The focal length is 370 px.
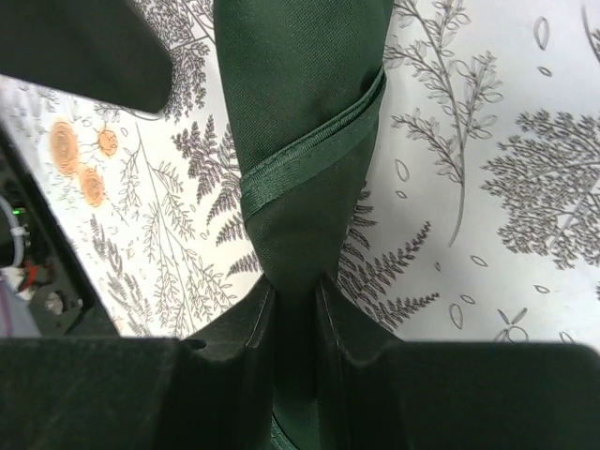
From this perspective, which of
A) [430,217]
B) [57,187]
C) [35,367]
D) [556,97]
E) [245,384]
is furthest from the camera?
[57,187]

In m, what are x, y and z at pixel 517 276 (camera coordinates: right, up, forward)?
(0.076, -0.016, 0.127)

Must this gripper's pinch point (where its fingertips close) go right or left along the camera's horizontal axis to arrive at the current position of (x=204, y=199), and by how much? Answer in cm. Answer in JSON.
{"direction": "left", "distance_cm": 5.1}

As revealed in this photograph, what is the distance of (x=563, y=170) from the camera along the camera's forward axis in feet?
0.376

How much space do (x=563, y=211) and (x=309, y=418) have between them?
0.112 m

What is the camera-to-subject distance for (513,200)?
0.123 m

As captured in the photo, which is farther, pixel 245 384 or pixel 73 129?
pixel 73 129

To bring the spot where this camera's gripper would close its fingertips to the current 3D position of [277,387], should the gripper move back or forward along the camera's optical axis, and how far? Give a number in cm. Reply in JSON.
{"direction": "back", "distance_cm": 2.0}

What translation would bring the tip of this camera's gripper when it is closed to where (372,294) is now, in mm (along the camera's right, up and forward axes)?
(32, -9, 9)

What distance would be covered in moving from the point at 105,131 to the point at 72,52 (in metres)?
0.182

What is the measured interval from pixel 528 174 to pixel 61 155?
0.297 m

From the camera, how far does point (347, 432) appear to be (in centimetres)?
6.5

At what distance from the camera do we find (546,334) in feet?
0.412

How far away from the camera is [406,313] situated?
0.496ft

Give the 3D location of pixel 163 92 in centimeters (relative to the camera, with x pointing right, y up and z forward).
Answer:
(-3.0, 3.0, 8.1)

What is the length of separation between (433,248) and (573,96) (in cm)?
6.5

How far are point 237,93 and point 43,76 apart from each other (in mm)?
51

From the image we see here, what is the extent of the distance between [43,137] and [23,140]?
0.113 feet

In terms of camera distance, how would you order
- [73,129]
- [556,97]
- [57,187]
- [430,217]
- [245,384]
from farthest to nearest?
1. [57,187]
2. [73,129]
3. [430,217]
4. [556,97]
5. [245,384]

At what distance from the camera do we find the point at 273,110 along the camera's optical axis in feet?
0.366

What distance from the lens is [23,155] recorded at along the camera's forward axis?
30.4 cm

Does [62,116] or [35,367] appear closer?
[35,367]

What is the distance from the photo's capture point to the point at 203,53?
0.182 meters

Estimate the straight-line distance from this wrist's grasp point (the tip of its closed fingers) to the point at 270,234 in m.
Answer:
0.036

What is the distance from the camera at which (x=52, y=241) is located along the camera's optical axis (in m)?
0.298

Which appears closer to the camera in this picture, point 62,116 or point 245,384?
point 245,384

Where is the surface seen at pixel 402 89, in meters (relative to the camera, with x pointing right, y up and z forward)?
(0.038, 0.052, 0.136)
